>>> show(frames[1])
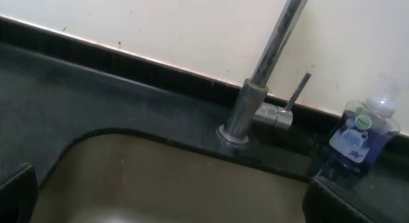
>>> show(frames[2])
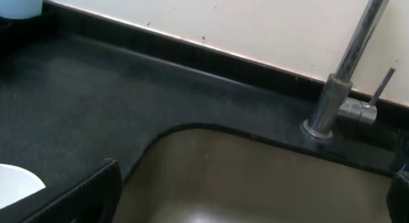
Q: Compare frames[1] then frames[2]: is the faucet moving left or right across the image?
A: Right.
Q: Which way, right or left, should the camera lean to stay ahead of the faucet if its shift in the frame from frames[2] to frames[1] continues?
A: Left.
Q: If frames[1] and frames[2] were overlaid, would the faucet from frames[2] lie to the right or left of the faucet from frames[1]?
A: Right.
